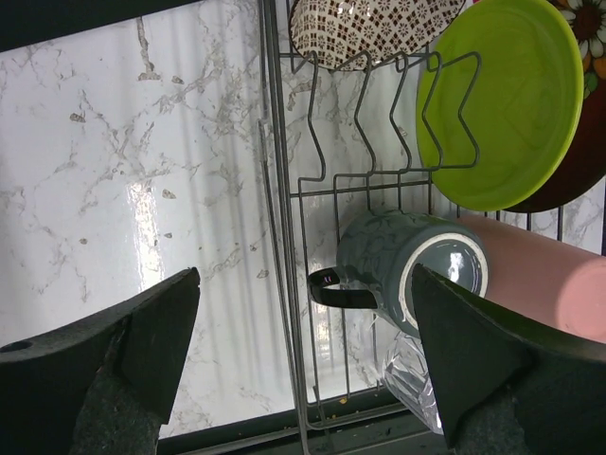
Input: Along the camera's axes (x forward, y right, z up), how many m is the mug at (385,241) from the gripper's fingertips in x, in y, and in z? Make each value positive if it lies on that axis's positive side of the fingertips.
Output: (0.109, 0.055, 0.010)
